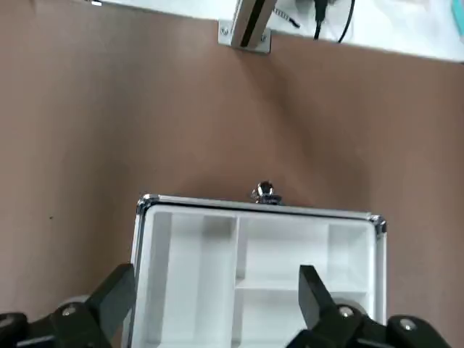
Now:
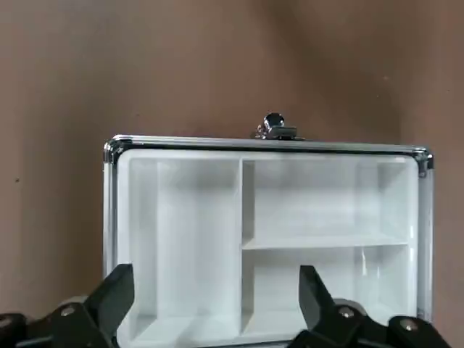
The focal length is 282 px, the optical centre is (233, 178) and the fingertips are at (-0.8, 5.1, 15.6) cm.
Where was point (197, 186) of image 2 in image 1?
[203, 236]
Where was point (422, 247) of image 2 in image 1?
[379, 296]
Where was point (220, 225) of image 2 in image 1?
[218, 268]
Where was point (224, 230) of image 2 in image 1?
[221, 272]
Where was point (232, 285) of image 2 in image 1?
[225, 318]
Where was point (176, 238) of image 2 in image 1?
[183, 277]
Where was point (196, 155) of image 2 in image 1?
[204, 212]
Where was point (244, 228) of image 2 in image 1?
[238, 271]
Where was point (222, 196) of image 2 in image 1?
[221, 245]
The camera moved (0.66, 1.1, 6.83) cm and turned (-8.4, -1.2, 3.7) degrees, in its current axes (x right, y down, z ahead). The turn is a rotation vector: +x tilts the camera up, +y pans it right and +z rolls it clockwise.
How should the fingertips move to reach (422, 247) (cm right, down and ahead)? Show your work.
Same point in image 1: (379, 296)
Lens distortion: small
Corrected for the turn = (379, 296) rotated by (8.4, 1.2, -3.7) degrees = (385, 242)
Disparity in x = 385 − 422 = -37 px
Pixels from centre = 385 − 233 = 152 px
Depth = (focal length × move right − pixels from centre × move ahead) / disparity = (282 × 0.66 − 152 × 6.83) / (-37) = (186.12 − 1038.16) / (-37) = -852.04 / (-37) = 23.0 cm
Right of the camera ≈ 15.6 cm
Down from the camera ≈ 5.8 cm
From the fingertips = (right, down, depth) − fingertips = (15.6, 5.8, 23.0) − (-0.8, 5.1, 15.6) = (16.4, 0.7, 7.4) cm
Between the fingers? no
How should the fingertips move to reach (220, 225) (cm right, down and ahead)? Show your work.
Same point in image 1: (218, 268)
Lens distortion: small
Corrected for the turn = (218, 268) rotated by (8.4, 1.2, -3.7) degrees = (229, 225)
Disparity in x = 229 − 220 = 9 px, too small to triangulate
Estimated depth ≈ 23.9 cm
Right of the camera = (x − centre x) × depth / focal length = (220 − 233) × 23.9 / 282 = -1.1 cm
Down from the camera = (y − centre y) × depth / focal length = (225 − 178) × 23.9 / 282 = 4.0 cm
From the fingertips = (right, down, depth) − fingertips = (-1.1, 4.0, 23.9) − (-0.8, 5.1, 15.6) = (-0.3, -1.1, 8.3) cm
Between the fingers? no
